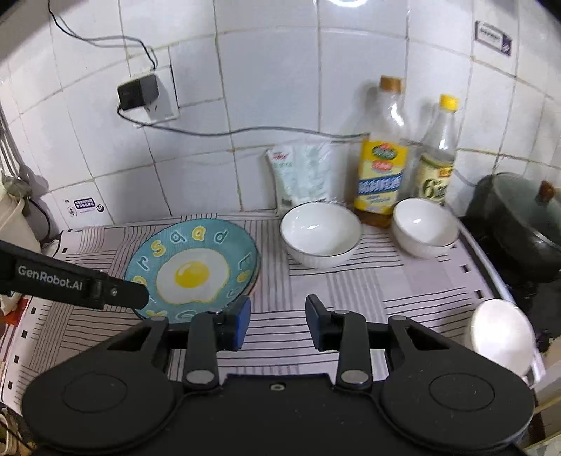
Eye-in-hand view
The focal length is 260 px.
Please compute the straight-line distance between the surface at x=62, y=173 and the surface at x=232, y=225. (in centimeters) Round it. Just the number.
41
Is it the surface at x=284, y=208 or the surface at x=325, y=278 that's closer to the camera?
surface at x=325, y=278
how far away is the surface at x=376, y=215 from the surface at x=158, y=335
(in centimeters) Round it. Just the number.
43
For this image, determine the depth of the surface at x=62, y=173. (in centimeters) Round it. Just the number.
40
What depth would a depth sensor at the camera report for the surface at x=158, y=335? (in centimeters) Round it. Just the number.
8
